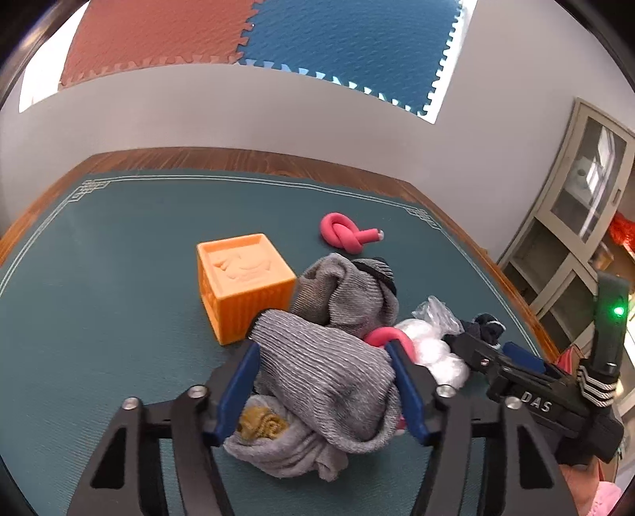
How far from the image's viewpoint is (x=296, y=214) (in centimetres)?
33.3

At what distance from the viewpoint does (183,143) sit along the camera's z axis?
47.6 centimetres

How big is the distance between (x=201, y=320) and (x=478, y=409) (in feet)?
0.607

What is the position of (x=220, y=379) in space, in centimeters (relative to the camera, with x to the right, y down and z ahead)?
(-3.8, 3.8, 8.1)

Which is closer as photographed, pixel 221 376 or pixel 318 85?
pixel 221 376

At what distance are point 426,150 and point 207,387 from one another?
0.827m

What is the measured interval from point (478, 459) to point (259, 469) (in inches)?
6.92

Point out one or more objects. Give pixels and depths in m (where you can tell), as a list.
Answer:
- grey ribbed sock (325, 369): 0.097 m
- knotted pink foam tube (348, 236): 0.277 m
- pink foam ring (391, 337)
- green mat (119, 257): 0.186 m
- orange cube (243, 283): 0.143 m
- white plastic bag (433, 349): 0.168 m

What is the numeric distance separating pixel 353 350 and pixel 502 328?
204mm

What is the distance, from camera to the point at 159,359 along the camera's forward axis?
0.137 meters

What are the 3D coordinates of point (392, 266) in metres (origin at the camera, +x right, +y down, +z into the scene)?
(0.091, -0.016, 0.301)

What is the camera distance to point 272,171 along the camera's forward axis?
1.472ft

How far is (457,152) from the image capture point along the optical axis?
67.4 cm

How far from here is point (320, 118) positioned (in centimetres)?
53.5

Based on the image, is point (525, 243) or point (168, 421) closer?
point (168, 421)

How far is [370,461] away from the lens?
0.414 ft

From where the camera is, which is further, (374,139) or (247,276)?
(374,139)

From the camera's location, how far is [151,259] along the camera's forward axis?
0.199 metres
